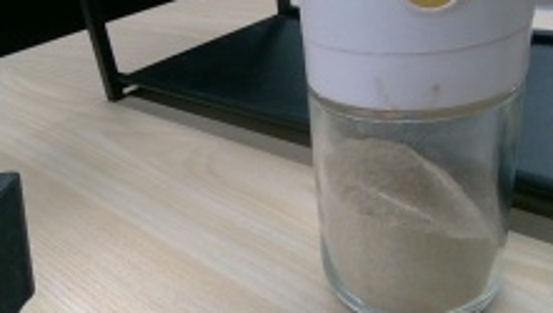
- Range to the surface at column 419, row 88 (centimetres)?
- around 13.0cm
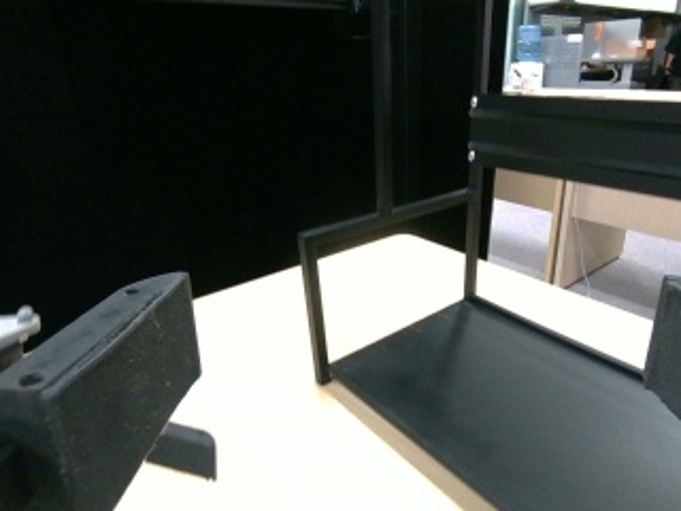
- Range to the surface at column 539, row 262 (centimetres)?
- around 203.1cm
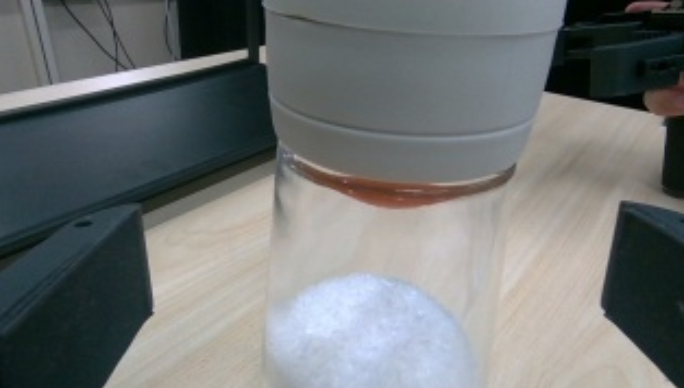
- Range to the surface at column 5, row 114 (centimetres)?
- around 36.1cm
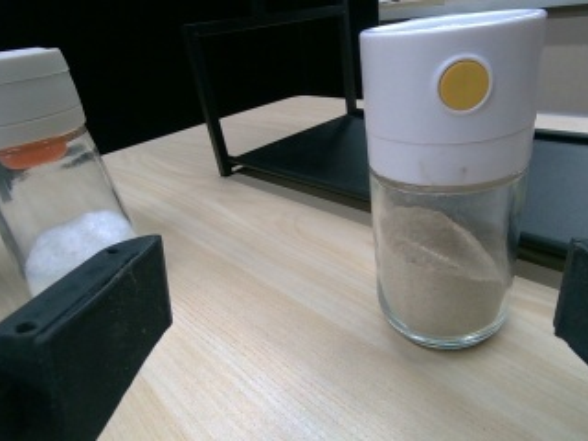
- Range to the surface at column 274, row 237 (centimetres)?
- around 26.7cm
